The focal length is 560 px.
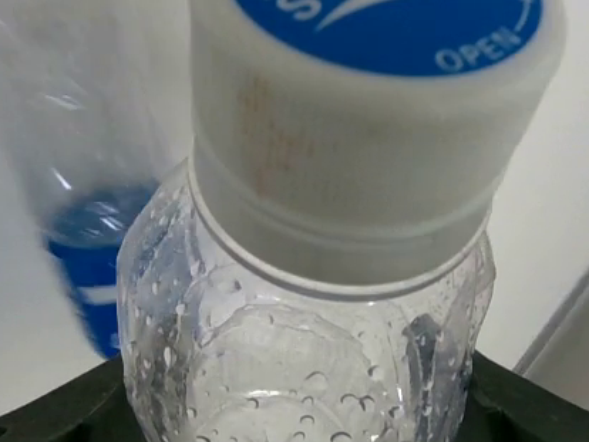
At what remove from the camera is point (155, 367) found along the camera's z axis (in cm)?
9.9

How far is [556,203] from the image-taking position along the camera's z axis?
1.195 ft

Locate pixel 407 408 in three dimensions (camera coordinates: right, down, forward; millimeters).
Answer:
(20, 33, 97)

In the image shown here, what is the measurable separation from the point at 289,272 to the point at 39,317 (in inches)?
10.73

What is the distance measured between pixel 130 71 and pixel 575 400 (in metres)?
0.431

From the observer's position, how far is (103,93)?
0.882ft

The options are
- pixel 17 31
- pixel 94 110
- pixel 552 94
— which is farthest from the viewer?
pixel 552 94

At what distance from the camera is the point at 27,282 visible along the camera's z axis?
0.302 metres

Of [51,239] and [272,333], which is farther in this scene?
[51,239]

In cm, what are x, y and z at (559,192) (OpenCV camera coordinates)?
(17.3, -1.9, 36.0)

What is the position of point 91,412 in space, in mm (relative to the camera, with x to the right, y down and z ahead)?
(-30, 28, 82)

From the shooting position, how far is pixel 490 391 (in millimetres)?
90

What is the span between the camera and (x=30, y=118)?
26.6 centimetres

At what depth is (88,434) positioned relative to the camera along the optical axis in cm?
7.4

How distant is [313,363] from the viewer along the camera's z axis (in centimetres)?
9.0

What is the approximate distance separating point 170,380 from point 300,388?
0.077 feet

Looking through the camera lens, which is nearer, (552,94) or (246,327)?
(246,327)

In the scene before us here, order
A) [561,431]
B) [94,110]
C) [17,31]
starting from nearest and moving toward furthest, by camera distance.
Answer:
[561,431] < [17,31] < [94,110]

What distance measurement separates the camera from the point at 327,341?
0.293 feet

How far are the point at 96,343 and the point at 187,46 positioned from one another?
15.4 cm

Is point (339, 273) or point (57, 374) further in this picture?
point (57, 374)

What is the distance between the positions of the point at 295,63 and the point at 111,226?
230 mm

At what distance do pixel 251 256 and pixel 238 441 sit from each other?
34 mm
